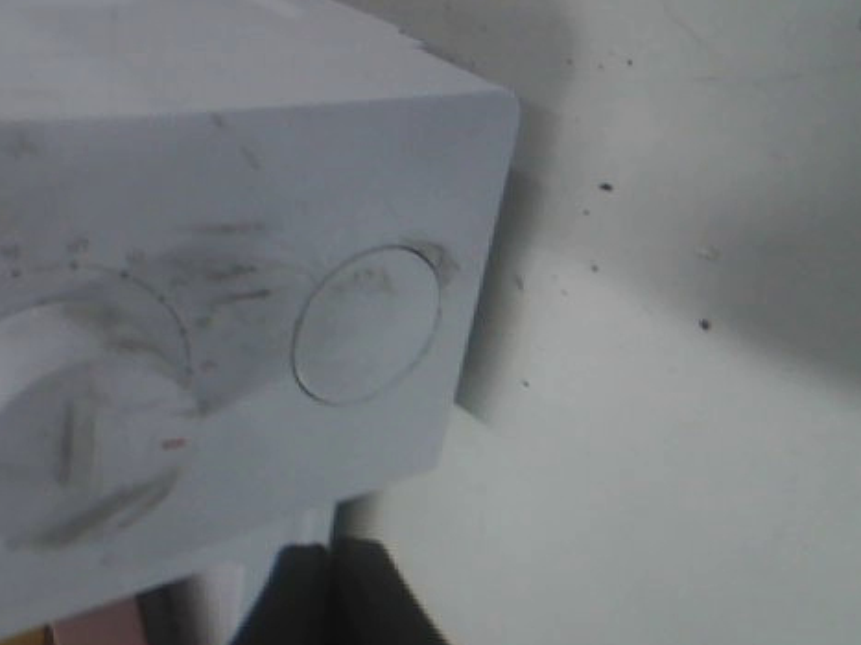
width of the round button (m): 0.03
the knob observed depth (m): 0.13
